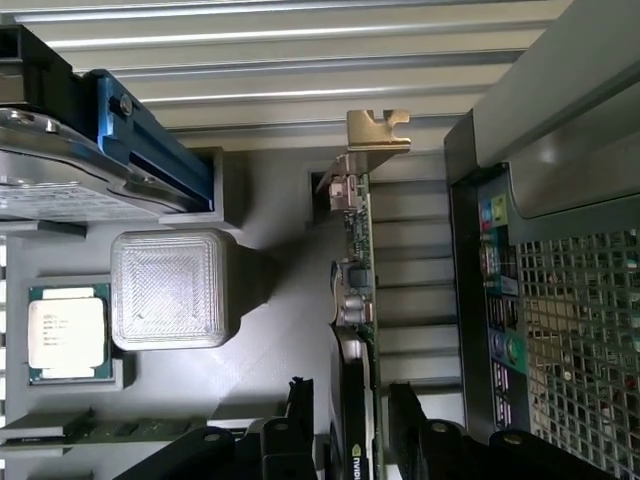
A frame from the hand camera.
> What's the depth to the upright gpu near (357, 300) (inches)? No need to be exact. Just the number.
6
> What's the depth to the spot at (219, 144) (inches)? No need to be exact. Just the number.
10
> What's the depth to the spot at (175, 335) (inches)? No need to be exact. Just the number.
4
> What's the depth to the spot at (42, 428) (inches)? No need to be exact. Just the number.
8
